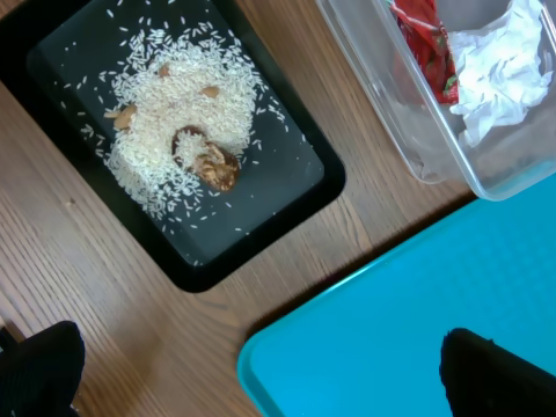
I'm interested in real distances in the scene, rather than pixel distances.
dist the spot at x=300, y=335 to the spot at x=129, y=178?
It's about 23.7 cm.

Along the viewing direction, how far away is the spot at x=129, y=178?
34.6 cm.

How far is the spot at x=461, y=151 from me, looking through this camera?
Approximately 27.1 cm.

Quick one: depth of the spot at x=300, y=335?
Close to 40.1 cm.

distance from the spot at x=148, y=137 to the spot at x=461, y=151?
roughly 25.8 cm

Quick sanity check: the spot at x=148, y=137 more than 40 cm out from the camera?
No.

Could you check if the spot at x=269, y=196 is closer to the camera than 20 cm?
No.

